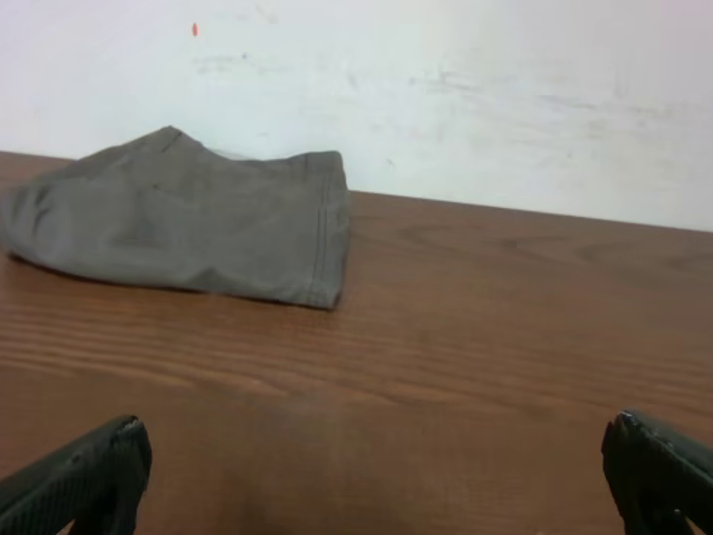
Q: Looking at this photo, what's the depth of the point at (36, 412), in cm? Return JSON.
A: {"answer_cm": 28.6}
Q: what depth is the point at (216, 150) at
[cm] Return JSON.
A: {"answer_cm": 58.8}
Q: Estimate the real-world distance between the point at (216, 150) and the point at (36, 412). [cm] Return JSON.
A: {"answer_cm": 37.7}
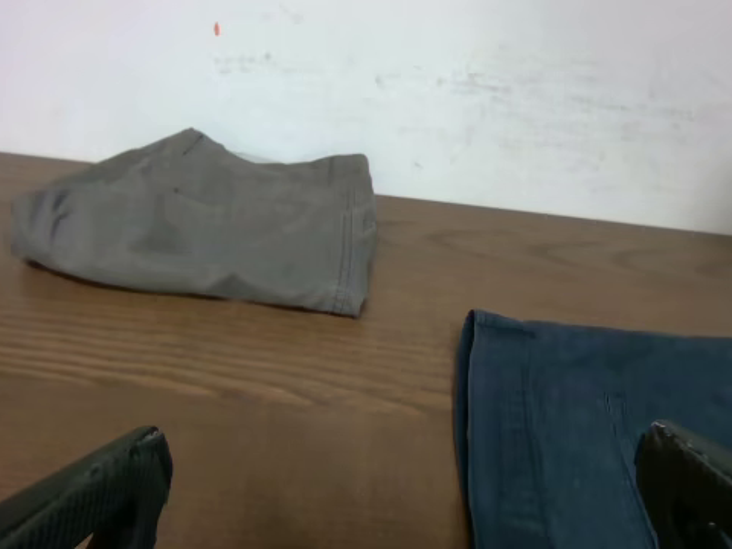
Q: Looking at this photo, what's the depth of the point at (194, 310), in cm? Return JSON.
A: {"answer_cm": 39.0}
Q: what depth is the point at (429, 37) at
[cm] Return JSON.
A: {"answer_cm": 50.8}
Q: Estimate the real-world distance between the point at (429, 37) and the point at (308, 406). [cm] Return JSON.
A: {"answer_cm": 39.4}
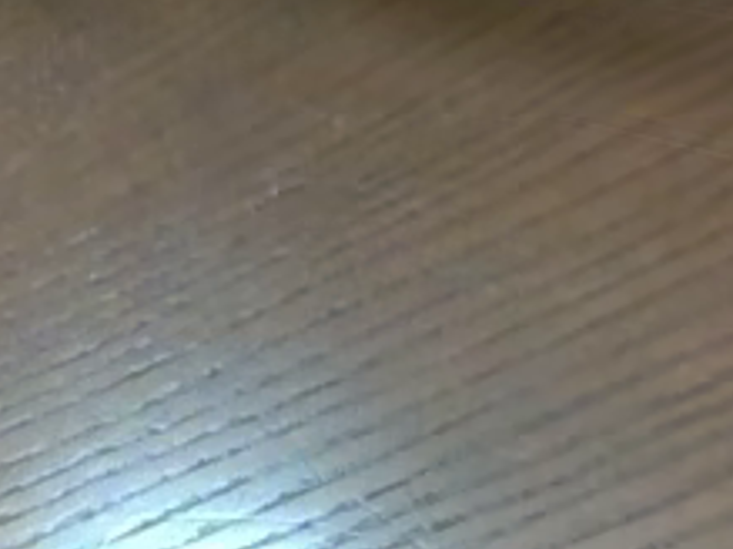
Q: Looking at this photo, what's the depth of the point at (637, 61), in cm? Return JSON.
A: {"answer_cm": 19.5}
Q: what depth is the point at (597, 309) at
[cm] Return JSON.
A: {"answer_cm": 20.0}
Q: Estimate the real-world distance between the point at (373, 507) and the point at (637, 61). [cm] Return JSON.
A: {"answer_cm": 8.8}
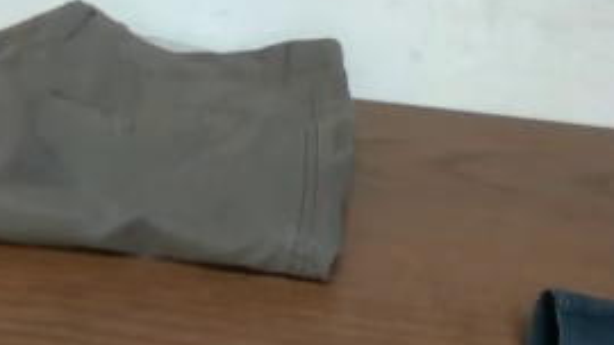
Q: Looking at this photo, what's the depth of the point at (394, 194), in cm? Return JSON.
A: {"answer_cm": 48.3}
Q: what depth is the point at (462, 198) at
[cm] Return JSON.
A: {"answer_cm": 48.5}
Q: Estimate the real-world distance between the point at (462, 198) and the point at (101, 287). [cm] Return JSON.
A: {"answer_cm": 23.4}
